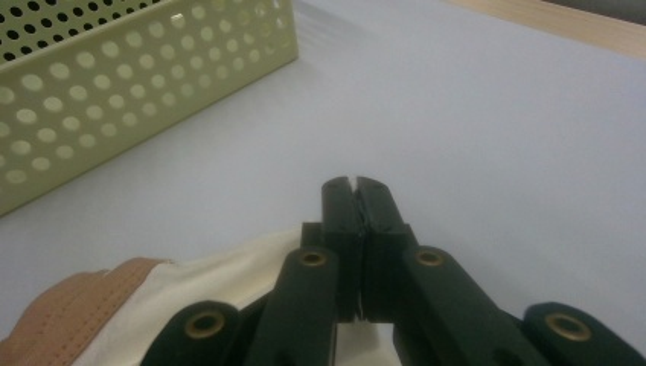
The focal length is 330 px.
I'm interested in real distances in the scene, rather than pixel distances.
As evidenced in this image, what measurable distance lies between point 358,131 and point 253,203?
8.6 cm

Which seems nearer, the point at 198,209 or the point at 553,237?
the point at 553,237

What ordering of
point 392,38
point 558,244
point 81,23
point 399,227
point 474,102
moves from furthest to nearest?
point 81,23 → point 392,38 → point 474,102 → point 558,244 → point 399,227

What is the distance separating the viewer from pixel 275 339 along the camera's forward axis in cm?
5.0

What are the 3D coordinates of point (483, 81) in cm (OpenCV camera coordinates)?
(12.0, -7.6, 24.6)

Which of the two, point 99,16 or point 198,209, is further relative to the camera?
point 99,16

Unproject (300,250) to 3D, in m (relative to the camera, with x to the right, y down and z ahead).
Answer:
(-0.005, 0.015, 0.074)

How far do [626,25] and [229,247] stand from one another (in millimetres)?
395

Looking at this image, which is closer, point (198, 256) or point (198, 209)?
point (198, 256)

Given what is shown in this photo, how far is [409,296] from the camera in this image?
67mm

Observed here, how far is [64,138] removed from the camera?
212mm

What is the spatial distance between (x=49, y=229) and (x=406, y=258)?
23.3 cm

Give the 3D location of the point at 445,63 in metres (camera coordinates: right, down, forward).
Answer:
(0.099, -0.097, 0.266)

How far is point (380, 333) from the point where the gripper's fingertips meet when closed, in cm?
6.2

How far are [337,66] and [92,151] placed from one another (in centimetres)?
19.7

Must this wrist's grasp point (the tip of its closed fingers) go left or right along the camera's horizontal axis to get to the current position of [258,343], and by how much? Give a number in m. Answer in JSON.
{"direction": "left", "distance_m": 0.018}

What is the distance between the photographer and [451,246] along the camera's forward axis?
166 millimetres

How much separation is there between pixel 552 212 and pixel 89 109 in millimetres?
280

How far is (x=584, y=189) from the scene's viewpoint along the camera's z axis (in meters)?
0.18

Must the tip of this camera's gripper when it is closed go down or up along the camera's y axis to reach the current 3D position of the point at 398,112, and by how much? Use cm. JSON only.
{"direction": "up", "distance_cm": 5.7}

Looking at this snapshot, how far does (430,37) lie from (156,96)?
23.3 cm

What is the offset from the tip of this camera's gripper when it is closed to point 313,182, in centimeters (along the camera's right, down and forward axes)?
(-1.5, -0.7, 9.2)

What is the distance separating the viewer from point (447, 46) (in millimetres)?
281

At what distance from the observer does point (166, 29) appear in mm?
212

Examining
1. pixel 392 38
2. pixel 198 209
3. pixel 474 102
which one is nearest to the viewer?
pixel 198 209

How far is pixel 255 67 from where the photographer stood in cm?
27.3

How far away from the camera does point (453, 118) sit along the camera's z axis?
0.738 feet
